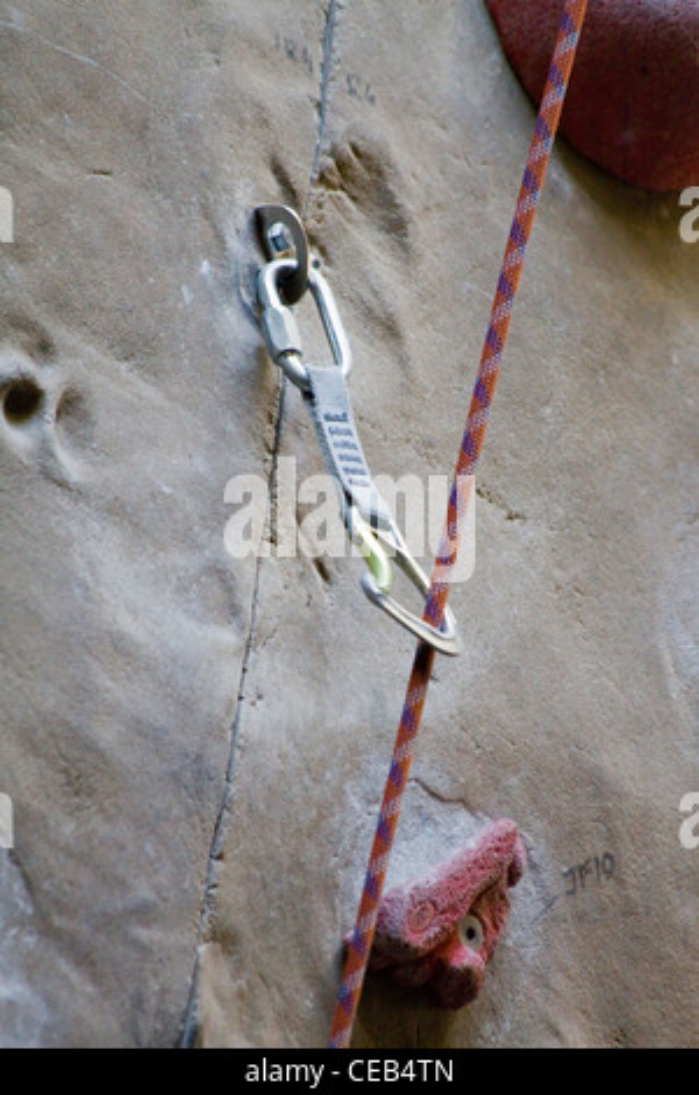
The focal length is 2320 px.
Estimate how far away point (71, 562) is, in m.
1.122
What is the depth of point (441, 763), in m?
1.230
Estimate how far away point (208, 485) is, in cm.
118.7
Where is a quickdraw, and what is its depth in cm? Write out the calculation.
Location: (336, 420)
Edge pixels: (262, 210), (443, 653)
Apparent size = √((443 − 262)² + (653 − 210)²) = 479 px
Physical size ≈ 24.2 cm
Depth = focal length × physical size / apparent size = 2320 × 24.2 / 479 = 117.2 cm
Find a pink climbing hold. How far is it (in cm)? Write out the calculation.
Location: (450, 919)
Edge pixels: (404, 984), (516, 825)
Apparent size = √((516 − 404)² + (984 − 825)²) = 194 px
Physical size ≈ 9.7 cm
Depth = focal length × physical size / apparent size = 2320 × 9.7 / 194 = 116.0 cm
